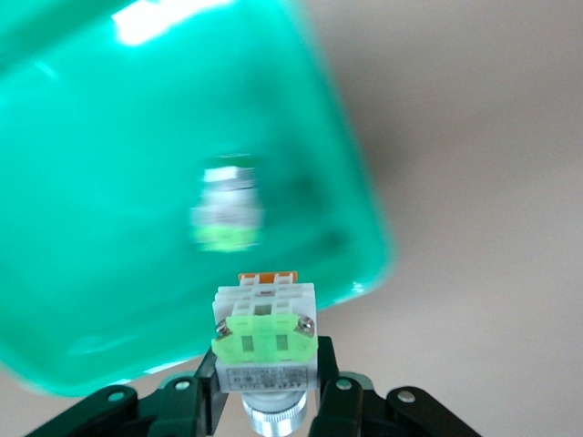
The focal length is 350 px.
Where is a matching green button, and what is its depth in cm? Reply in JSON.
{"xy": [227, 214], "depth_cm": 26.6}
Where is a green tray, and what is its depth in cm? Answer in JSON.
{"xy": [136, 137], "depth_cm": 23.9}
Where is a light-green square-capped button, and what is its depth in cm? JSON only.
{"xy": [264, 340], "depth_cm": 11.2}
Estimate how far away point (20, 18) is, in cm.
19.7
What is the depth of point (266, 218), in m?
0.28
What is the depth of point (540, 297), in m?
0.34
